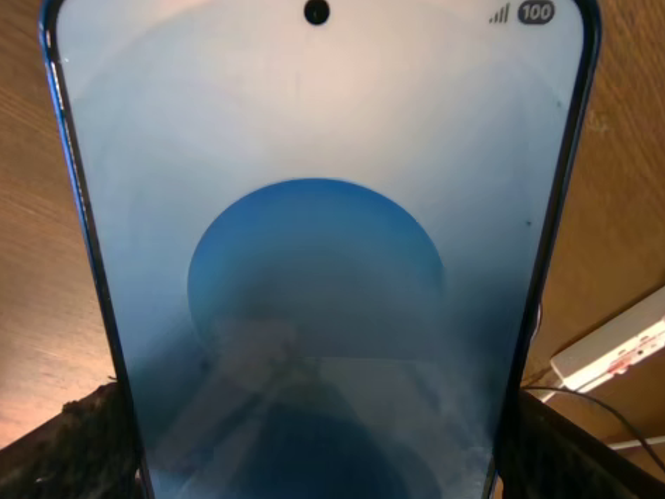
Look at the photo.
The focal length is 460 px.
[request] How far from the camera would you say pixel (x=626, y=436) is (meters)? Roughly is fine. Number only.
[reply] 0.65
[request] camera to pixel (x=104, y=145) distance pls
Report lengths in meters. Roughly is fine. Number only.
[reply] 0.07
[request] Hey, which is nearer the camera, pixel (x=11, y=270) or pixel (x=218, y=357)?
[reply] pixel (x=218, y=357)
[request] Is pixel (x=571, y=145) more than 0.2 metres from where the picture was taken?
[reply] no
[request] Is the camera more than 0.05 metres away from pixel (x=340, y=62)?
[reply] yes
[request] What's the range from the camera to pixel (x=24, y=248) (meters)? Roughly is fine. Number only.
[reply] 0.24
